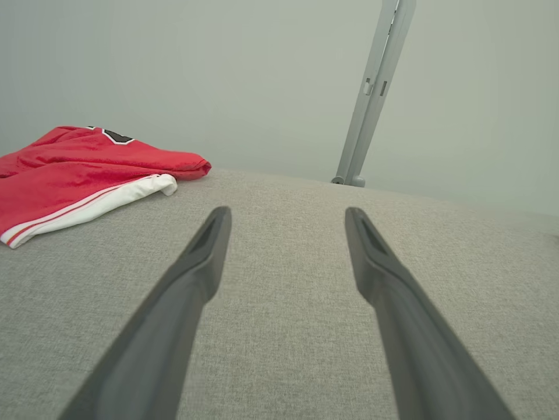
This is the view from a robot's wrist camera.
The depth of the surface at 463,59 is 65.5 centimeters.
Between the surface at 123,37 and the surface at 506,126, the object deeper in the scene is the surface at 506,126.
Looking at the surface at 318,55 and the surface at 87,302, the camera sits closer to the surface at 87,302.
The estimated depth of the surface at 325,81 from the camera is 66.9 centimeters.
